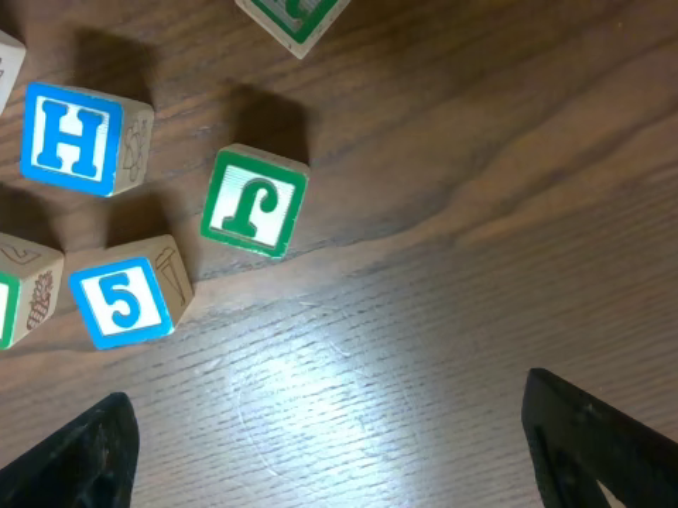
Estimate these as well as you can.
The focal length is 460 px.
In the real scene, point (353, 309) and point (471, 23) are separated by 11.7 centimetres, point to point.
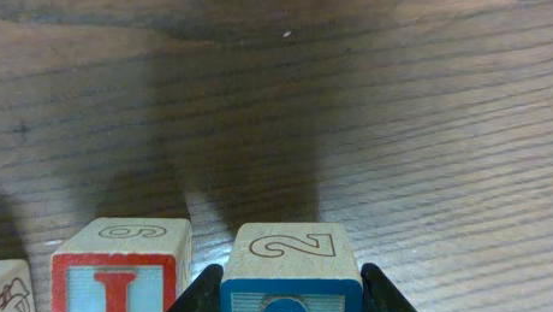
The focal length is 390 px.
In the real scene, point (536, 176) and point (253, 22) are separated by 11.2 centimetres, point to point.
